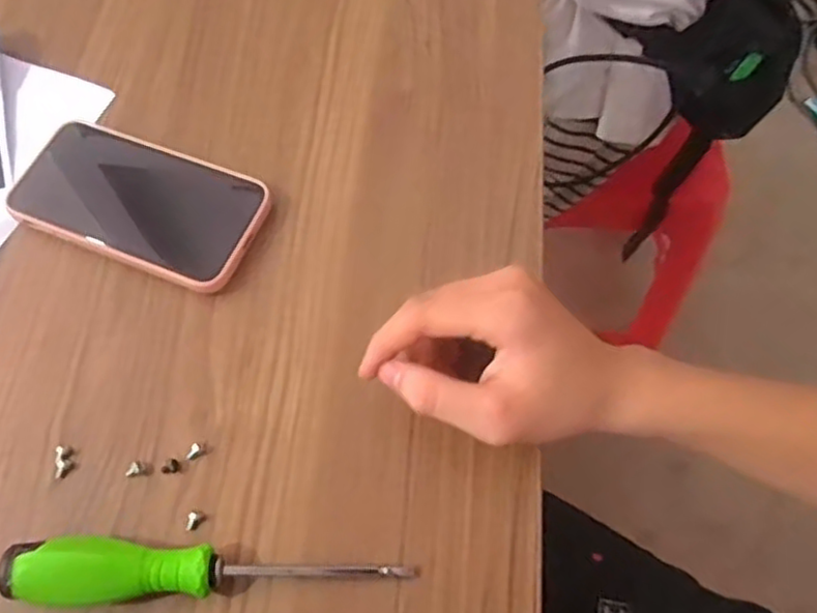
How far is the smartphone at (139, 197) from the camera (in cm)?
43.0
